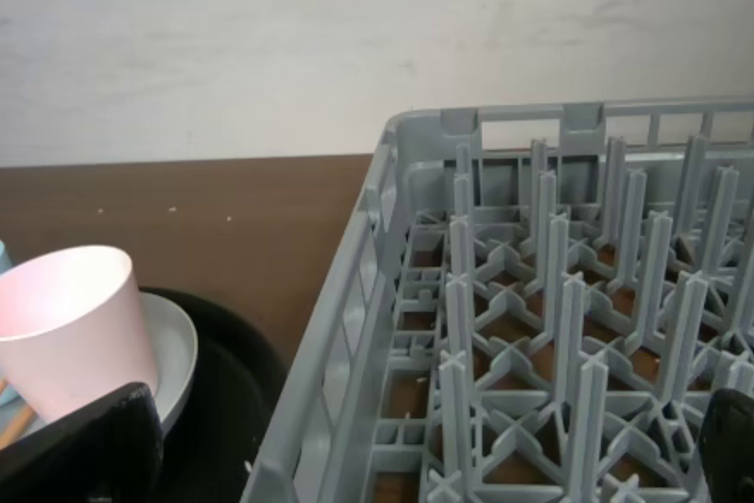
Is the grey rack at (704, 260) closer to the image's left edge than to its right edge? No
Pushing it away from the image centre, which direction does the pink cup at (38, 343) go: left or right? Left
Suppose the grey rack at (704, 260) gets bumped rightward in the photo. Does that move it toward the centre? No
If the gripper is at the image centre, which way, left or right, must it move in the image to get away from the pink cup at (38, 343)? Right
